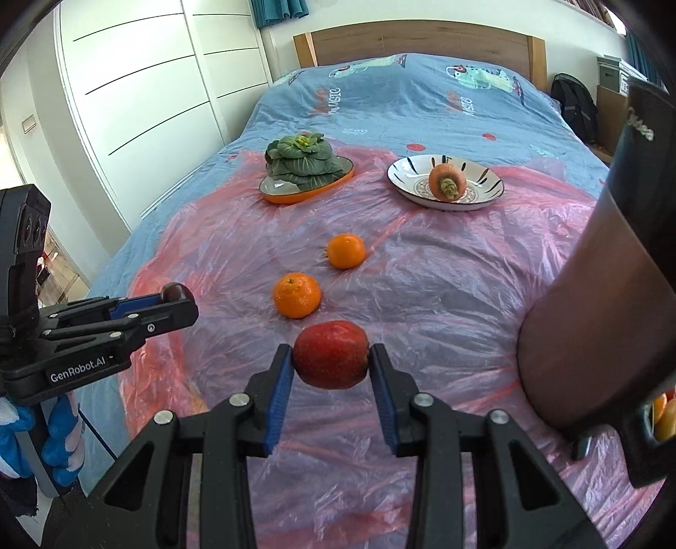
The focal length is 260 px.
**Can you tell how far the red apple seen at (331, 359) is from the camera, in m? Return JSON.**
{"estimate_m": 0.104}

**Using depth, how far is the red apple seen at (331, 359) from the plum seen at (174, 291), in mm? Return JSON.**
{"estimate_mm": 126}

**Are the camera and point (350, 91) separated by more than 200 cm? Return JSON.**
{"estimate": false}

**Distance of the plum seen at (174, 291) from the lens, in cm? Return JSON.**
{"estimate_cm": 15.9}

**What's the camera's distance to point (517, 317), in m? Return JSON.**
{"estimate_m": 0.201}

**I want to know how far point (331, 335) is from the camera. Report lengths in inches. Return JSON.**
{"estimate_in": 4.2}

